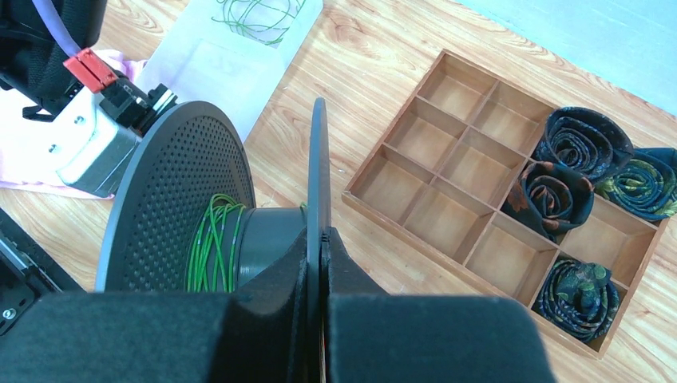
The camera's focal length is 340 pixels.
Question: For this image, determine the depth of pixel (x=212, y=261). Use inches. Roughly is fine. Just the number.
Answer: 6

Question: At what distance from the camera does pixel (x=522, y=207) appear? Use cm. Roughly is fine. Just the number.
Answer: 40

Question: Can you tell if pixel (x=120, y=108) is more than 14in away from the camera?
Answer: no

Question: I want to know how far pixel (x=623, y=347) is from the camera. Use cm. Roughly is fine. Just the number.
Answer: 42

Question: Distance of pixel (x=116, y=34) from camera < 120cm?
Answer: yes

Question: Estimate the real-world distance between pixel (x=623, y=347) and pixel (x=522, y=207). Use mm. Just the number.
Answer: 218

